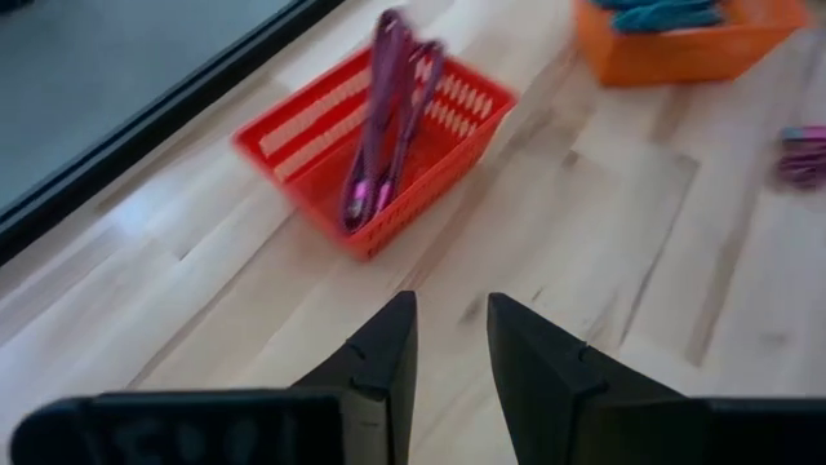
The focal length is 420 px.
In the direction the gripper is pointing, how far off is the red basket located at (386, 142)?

Close to 18.8 centimetres.

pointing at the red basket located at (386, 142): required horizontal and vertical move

Shift 3.1 centimetres to the left and 1.9 centimetres up.

